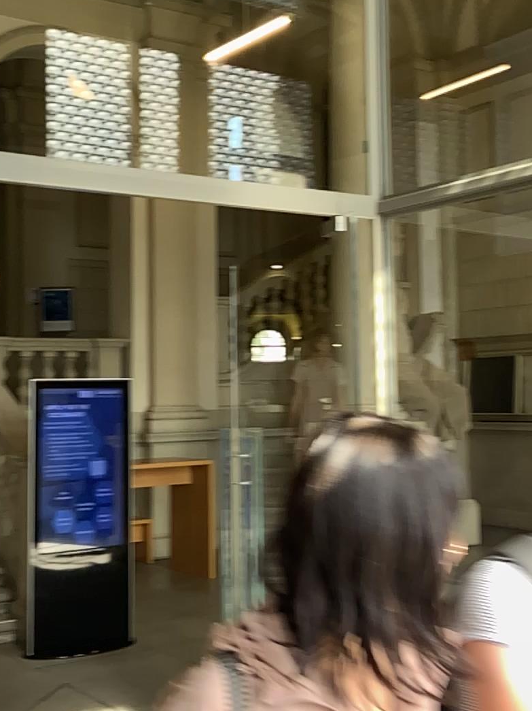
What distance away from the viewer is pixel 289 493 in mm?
1370

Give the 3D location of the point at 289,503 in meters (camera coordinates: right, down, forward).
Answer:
(0.03, 0.18, 1.37)

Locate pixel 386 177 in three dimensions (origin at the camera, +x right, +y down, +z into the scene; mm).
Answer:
(419, -622, 3761)

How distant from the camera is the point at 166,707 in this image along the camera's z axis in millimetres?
1343

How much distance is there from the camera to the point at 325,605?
132cm

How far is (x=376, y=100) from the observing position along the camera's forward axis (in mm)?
3766

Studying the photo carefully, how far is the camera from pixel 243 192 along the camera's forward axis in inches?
141

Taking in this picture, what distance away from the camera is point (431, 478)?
1.33m

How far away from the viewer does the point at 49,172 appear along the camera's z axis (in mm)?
3080

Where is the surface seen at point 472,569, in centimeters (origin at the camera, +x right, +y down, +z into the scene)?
(32, 33, 167)

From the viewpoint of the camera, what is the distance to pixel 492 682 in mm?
1390

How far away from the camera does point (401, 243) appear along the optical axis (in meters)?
3.76
